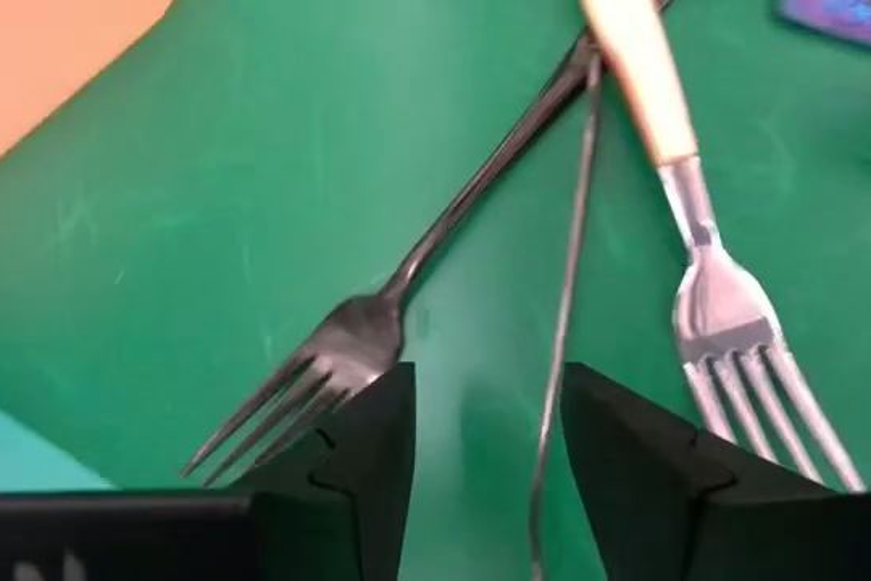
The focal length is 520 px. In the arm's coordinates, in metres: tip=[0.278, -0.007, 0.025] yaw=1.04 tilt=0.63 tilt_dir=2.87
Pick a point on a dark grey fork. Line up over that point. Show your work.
Dark grey fork: at (342, 351)
Where the gripper would land: (500, 397)
Offset right in the image ≈ -0.043 m
Offset up in the image ≈ 0.013 m
Image right, in the arm's axes = (cos(yaw), sin(yaw)) = (cos(1.04), sin(1.04)) = (0.506, 0.862)
Image up, in the arm's axes = (-sin(yaw), cos(yaw)) = (-0.862, 0.506)
Move = offset right × image right + offset up × image up = -0.043 × (0.506, 0.862) + 0.013 × (-0.862, 0.506) = (-0.033, -0.030) m
New position = tip + move = (0.278, -0.007) + (-0.033, -0.030) = (0.245, -0.037) m
Distance to move = √((-0.033)² + (-0.030)²) = 0.045 m
Lined up before the move (within 0.02 m)? 0.045 ≥ 0.02, so no
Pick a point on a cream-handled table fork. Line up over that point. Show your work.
Cream-handled table fork: at (694, 242)
Where the gripper would land: (500, 397)
Offset right in the image ≈ 0.052 m
Offset up in the image ≈ 0.038 m
Image right, in the arm's axes = (cos(yaw), sin(yaw)) = (cos(1.04), sin(1.04)) = (0.506, 0.862)
Image up, in the arm's axes = (-sin(yaw), cos(yaw)) = (-0.862, 0.506)
Move = offset right × image right + offset up × image up = 0.052 × (0.506, 0.862) + 0.038 × (-0.862, 0.506) = (-0.006, 0.064) m
New position = tip + move = (0.278, -0.007) + (-0.006, 0.064) = (0.272, 0.057) m
Distance to move = √((-0.006)² + 0.064²) = 0.064 m
Lined up before the move (within 0.02 m)? 0.064 ≥ 0.02, so no
